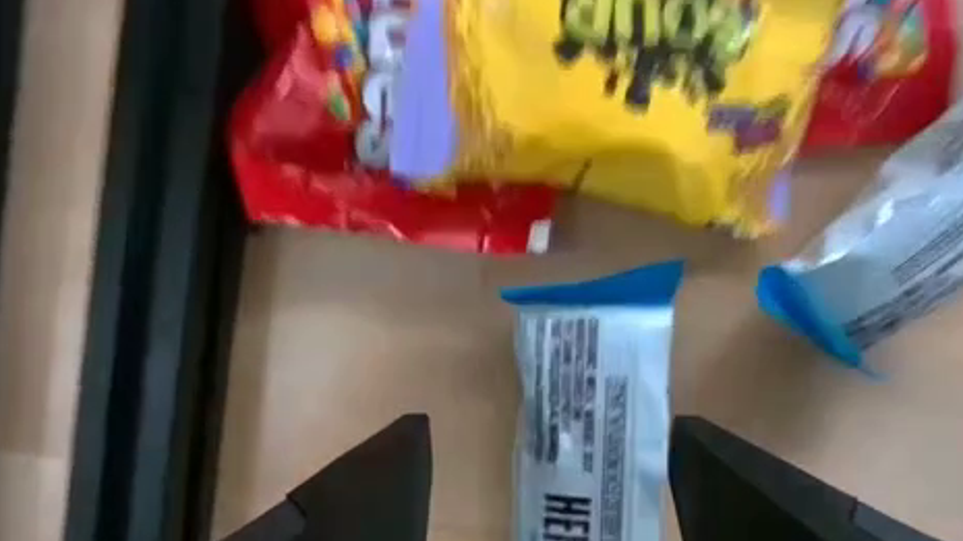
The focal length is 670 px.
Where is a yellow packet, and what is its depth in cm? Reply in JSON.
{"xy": [638, 57], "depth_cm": 11.2}
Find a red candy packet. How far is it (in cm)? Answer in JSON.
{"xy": [887, 88], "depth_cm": 12.3}
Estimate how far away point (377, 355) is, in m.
0.138
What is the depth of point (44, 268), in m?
0.136
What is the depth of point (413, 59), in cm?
11.7
